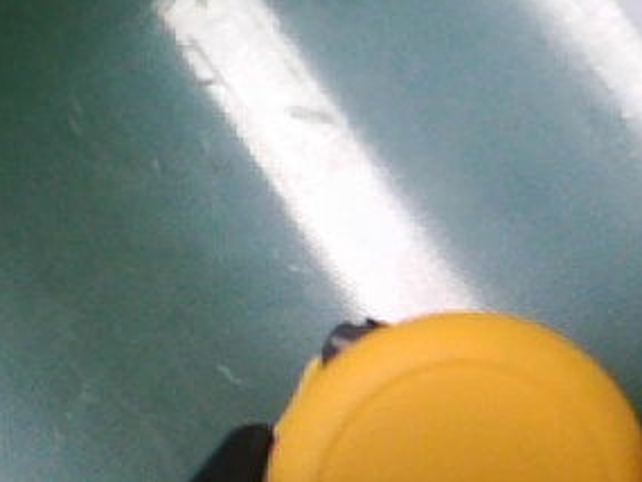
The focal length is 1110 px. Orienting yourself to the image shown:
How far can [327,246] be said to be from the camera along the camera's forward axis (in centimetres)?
20.8

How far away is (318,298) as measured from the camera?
0.21 m

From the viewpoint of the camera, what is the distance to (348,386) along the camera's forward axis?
103 millimetres

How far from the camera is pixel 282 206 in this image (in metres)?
0.21

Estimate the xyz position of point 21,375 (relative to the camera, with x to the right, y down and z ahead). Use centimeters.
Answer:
(-5.4, 2.4, 21.2)

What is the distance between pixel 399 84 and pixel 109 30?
2.25 inches

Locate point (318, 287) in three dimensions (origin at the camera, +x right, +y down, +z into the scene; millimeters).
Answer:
(0, 9, 207)

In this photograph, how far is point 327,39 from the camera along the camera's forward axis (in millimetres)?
214

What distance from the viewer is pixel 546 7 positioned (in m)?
0.21

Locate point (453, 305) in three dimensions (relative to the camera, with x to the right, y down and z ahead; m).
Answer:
(0.024, 0.012, 0.203)

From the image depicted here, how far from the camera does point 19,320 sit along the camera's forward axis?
21.4 cm

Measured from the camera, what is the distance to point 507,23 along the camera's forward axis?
0.686 feet

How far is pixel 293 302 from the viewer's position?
0.679ft

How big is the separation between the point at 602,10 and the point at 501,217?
45 millimetres

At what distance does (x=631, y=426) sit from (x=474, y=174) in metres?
0.11

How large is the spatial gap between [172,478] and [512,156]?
8.5 cm

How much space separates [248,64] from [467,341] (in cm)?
12.3

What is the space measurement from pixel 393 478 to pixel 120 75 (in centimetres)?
13.8
